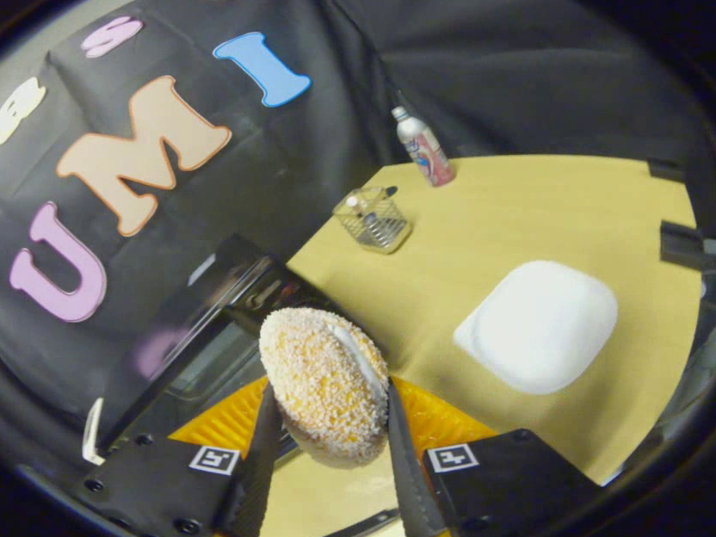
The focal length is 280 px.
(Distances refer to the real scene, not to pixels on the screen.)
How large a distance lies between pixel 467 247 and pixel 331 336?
32.3cm

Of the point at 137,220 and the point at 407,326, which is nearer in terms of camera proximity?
the point at 407,326

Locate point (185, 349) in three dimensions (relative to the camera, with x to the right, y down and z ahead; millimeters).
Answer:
(-117, 64, 160)

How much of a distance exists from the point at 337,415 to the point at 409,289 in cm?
29.5

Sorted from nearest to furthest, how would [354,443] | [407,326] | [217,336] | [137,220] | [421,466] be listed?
[421,466] → [354,443] → [217,336] → [407,326] → [137,220]

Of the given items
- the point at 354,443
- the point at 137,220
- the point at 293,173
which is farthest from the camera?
the point at 293,173

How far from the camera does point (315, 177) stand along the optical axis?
70.6cm

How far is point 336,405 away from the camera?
98mm

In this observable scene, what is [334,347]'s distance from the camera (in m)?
0.112

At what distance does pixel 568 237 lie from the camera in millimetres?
289

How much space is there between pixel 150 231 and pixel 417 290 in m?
0.578

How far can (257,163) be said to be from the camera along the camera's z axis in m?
0.612

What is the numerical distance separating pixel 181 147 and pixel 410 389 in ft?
2.226

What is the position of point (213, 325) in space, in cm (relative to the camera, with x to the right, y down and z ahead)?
(-9.5, 4.4, 16.6)

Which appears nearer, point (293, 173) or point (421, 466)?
point (421, 466)

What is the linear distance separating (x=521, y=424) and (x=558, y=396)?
0.136 feet

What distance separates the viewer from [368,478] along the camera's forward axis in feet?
0.621

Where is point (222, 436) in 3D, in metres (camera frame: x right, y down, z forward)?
(-0.045, 0.066, 0.072)

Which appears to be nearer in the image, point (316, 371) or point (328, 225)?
point (316, 371)

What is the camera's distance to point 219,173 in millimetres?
565

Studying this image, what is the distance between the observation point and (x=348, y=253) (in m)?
0.543

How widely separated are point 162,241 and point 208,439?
62.4cm

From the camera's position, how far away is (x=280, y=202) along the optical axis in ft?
2.209
